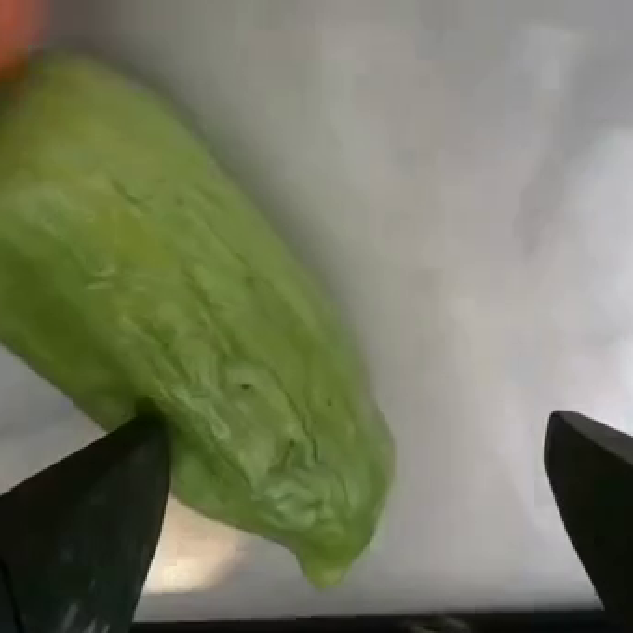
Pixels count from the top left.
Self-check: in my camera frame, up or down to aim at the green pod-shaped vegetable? up
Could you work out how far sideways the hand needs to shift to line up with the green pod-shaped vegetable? left 32 millimetres
